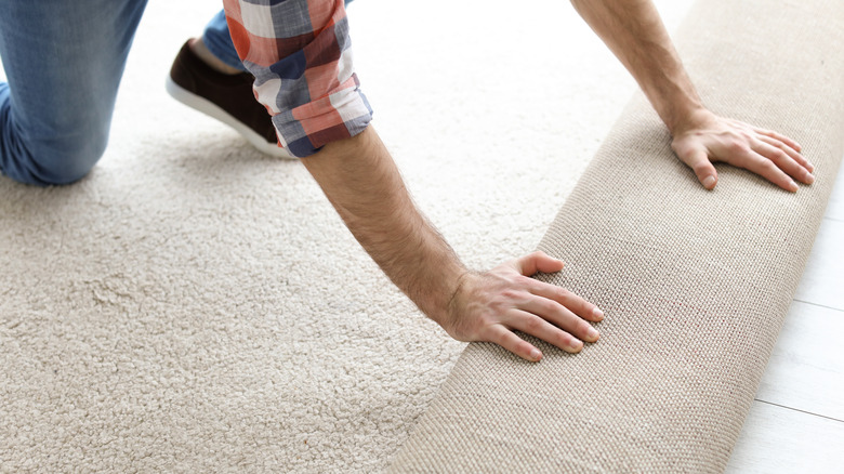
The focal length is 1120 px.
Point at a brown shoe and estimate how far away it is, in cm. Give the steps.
Location: (223, 100)
Edge pixels: (173, 61), (292, 157)
Span in pixels = sqrt((292 - 173)^2 + (157 - 61)^2) = 153 px
Real span: about 22.0 cm
Depth = focal length * real span / span in pixels = 1120 * 22.0 / 153 = 161.0 cm
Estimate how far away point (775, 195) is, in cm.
121.1
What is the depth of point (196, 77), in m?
1.599
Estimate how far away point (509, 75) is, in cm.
177.3
